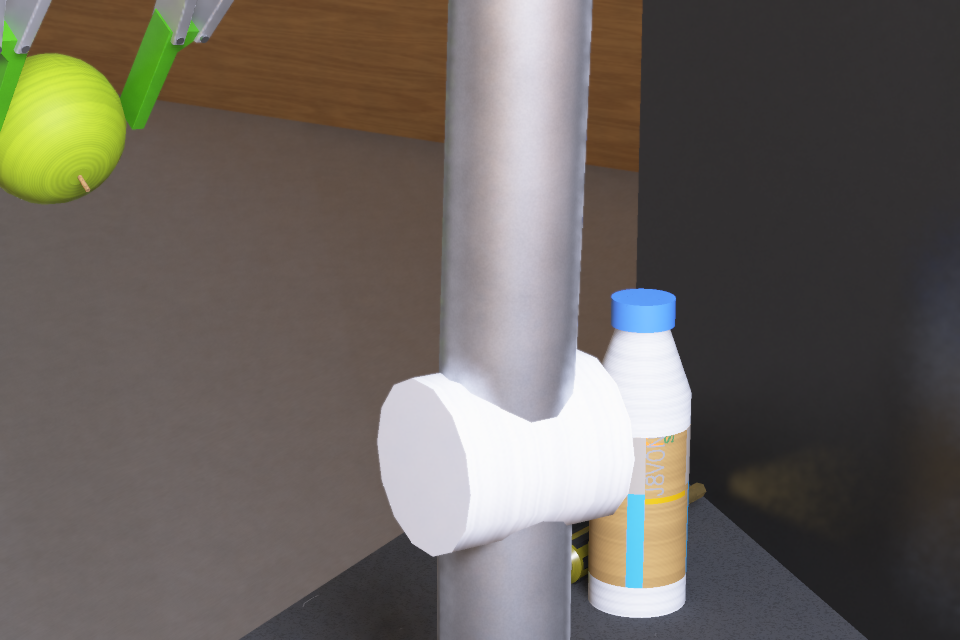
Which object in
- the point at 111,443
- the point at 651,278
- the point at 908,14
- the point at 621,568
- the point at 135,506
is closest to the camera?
the point at 908,14

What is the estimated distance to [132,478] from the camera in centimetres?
354.3

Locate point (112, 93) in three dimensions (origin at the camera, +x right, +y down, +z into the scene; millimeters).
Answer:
(-190, -117, 1195)

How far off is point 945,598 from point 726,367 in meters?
0.244

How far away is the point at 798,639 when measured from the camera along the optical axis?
42.21 inches

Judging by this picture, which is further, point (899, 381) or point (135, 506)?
point (135, 506)

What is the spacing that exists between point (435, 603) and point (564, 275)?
328 mm

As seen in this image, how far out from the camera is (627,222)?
514.4 cm

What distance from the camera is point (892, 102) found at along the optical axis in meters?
1.006

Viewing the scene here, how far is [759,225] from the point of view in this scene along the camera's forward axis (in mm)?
1153

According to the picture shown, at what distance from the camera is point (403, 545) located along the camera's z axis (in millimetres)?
1184

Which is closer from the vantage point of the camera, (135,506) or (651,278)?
(651,278)

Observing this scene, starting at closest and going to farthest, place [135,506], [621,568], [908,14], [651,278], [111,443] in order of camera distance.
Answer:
[908,14], [621,568], [651,278], [135,506], [111,443]

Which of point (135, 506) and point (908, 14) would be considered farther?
point (135, 506)

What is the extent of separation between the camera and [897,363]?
1021mm

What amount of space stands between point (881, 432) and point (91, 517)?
2.470 meters

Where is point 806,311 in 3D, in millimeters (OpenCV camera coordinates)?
(156, -4, 1108)

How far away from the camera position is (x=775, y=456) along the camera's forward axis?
3.796 feet

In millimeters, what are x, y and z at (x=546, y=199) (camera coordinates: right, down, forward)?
(23, -42, 812)

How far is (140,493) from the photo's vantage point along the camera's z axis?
3480 mm

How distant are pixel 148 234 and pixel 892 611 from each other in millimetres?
4094

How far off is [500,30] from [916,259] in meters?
0.283

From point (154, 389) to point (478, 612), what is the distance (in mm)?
3162
